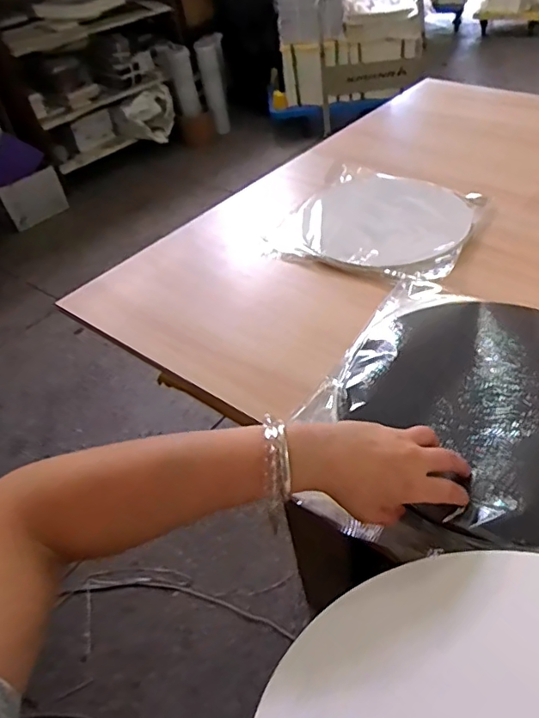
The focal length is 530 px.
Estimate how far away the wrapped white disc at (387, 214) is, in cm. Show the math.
Edges: (265, 247), (484, 197)
True size ≈ 40.1 cm
Size in the image = sqrt((484 - 265)^2 + (247 - 197)^2) = 225 px
Depth = focal length * true size / size in the image = 530 * 40.1 / 225 = 94.5 cm
